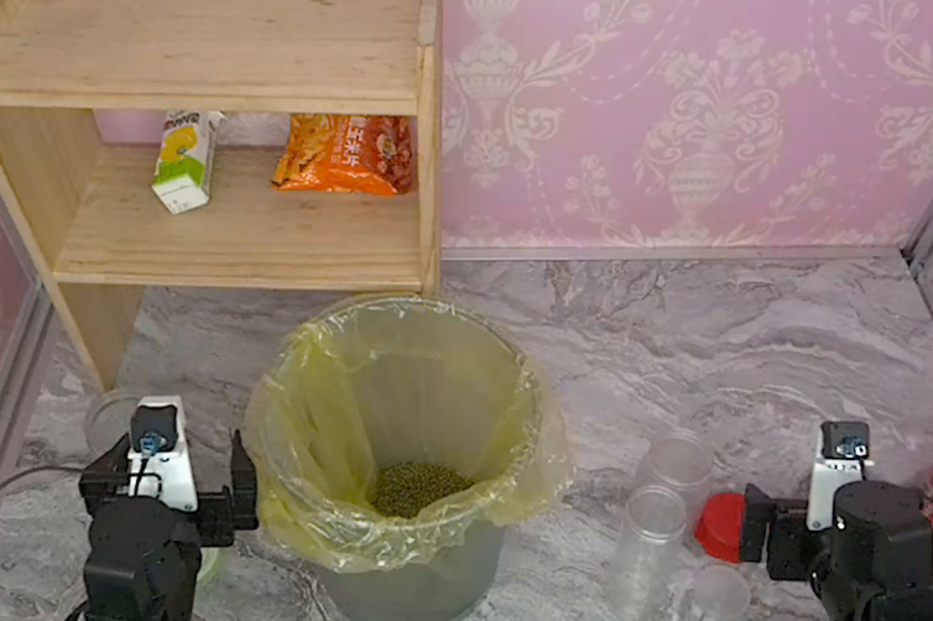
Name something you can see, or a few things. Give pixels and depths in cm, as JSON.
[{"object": "clear plastic jar", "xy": [719, 596], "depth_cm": 92.1}, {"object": "pile of green mung beans", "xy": [406, 488], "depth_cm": 98.1}, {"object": "orange snack bag", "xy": [324, 154], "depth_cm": 96.8}, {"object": "mesh trash bin", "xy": [452, 594], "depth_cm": 92.4}, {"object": "wooden two-tier shelf", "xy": [152, 129], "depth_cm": 99.2}, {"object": "green white carton box", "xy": [182, 179], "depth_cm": 94.1}]
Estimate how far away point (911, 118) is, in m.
1.099
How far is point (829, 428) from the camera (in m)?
0.755
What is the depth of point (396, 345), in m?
0.849
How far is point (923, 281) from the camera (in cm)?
126.9
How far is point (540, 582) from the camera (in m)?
0.939
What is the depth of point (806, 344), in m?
1.136
